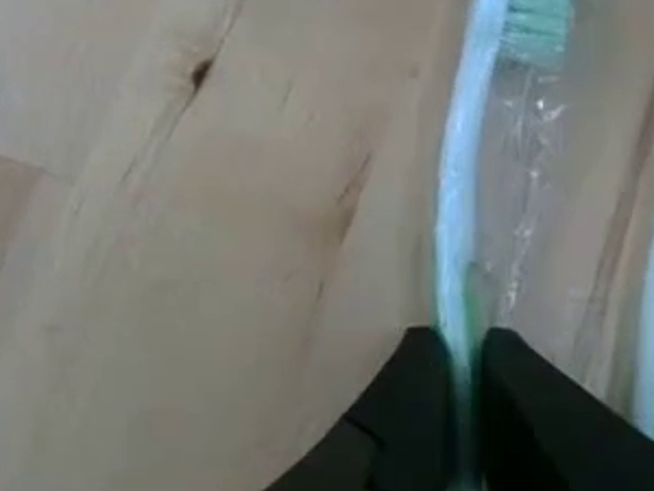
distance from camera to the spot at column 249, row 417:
4.4 inches
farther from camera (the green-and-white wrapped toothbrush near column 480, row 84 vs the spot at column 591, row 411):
The green-and-white wrapped toothbrush near column 480, row 84
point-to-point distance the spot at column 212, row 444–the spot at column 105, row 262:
1.3 inches
